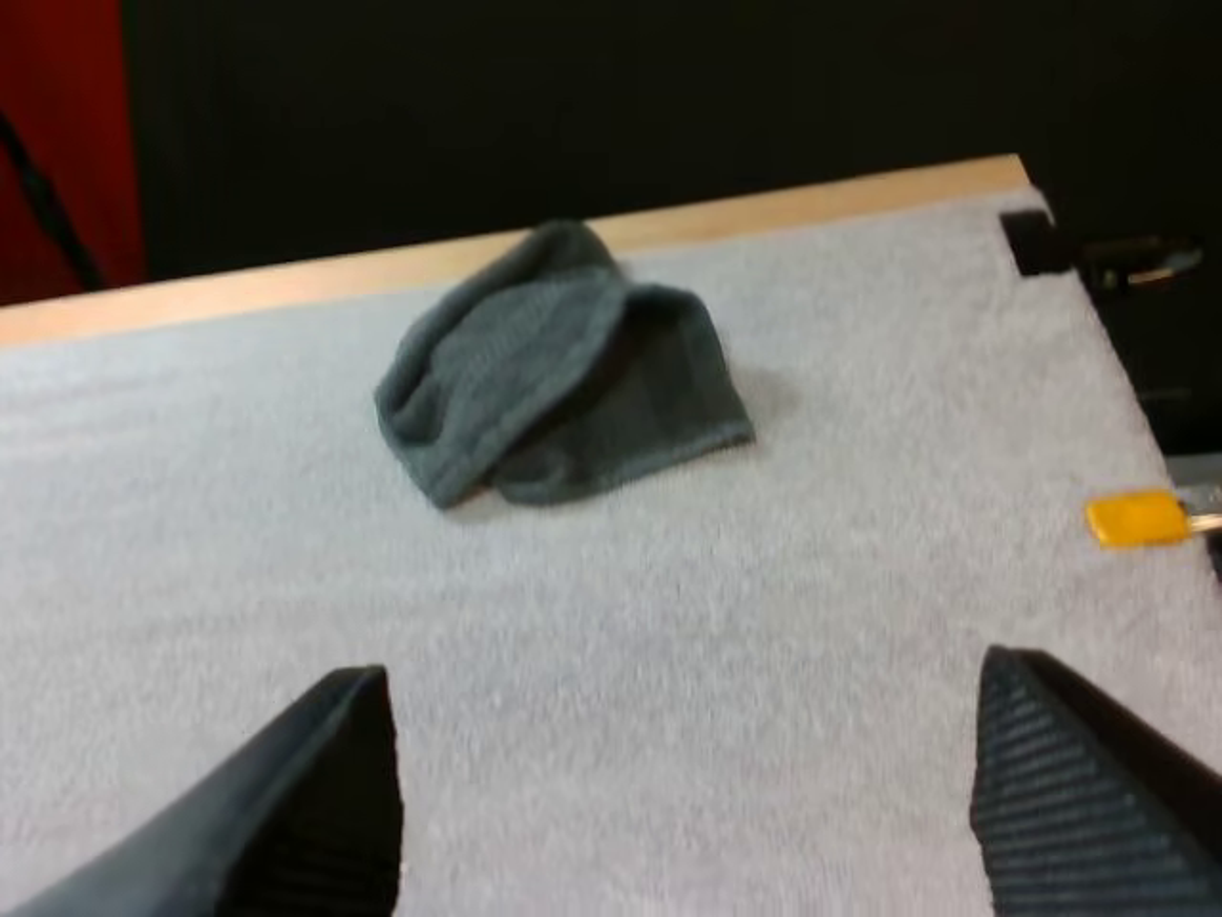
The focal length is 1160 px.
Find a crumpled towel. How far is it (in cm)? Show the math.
Pixel: (552, 363)
Endpoints: (381, 425), (707, 312)
Apparent span = √((707 - 381)² + (425 - 312)²) = 345 px
True span ≈ 17.4 cm
Distance from the camera = focal length · true span / apparent span = 1160 · 17.4 / 345 = 58.5 cm
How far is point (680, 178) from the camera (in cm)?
110.2
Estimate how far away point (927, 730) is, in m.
0.42
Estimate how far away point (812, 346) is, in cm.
59.9
